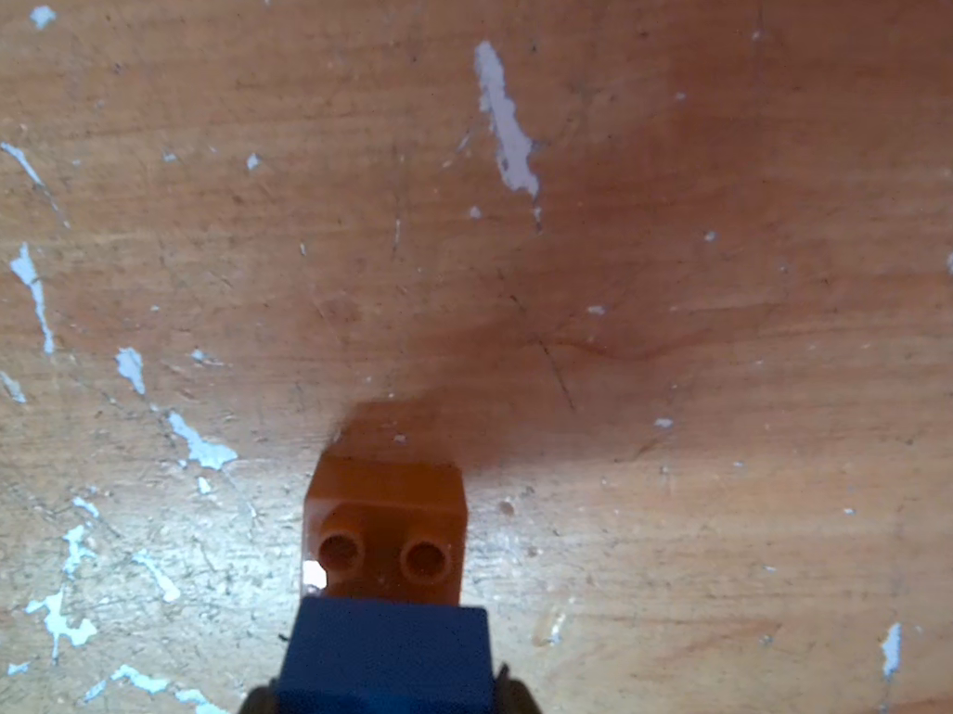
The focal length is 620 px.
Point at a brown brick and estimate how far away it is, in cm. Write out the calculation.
Pixel: (389, 533)
Opposite edges: (304, 518), (465, 531)
Apparent size = sqrt((465 - 304)^2 + (531 - 518)^2) = 162 px
Physical size ≈ 3.1 cm
Depth = focal length * physical size / apparent size = 620 * 3.1 / 162 = 11.9 cm
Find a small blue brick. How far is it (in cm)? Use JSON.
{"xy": [383, 658], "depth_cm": 9.1}
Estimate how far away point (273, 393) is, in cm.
13.6
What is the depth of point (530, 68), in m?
0.12
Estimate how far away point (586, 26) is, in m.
0.12
